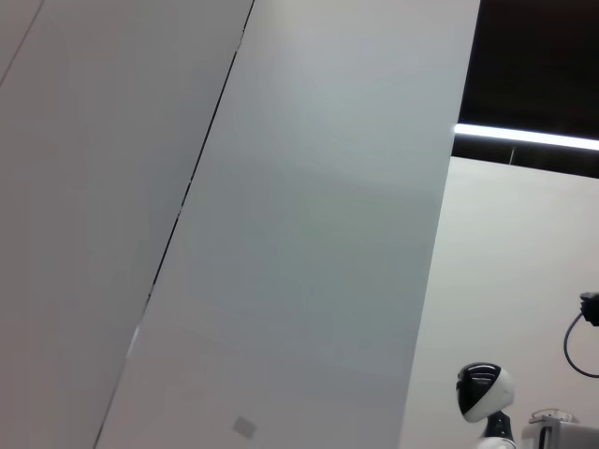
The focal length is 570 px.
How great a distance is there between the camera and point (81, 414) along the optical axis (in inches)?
29.90

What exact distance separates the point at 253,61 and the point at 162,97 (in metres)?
0.26

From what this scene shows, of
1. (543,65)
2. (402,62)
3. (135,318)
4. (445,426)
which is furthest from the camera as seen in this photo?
(543,65)

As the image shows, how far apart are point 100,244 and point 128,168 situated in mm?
110

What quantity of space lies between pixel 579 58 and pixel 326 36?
3291 mm

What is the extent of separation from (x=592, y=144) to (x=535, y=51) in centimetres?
91.5

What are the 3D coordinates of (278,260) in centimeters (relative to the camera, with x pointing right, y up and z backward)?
(-2.3, -5.2, -87.0)

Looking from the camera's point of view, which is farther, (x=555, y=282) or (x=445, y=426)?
(x=555, y=282)

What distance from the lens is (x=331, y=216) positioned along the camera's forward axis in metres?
0.89

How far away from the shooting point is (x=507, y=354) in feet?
9.88

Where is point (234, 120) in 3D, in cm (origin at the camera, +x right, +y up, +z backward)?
(-10.1, 18.4, -98.0)

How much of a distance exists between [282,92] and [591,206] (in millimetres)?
2928

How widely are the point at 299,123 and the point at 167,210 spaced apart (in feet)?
0.87

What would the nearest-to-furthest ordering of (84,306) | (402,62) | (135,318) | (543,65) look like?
1. (84,306)
2. (135,318)
3. (402,62)
4. (543,65)

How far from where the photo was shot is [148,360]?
32.77 inches

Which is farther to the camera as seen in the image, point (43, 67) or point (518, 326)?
point (518, 326)

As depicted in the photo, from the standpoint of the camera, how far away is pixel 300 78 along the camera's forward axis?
1001 millimetres

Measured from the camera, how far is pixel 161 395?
811mm

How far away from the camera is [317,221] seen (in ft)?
2.92

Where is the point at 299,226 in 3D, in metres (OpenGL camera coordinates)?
(0.009, 0.000, -0.888)

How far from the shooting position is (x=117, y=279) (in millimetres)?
786

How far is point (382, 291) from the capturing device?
836 millimetres

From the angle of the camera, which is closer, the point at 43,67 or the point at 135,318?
the point at 43,67
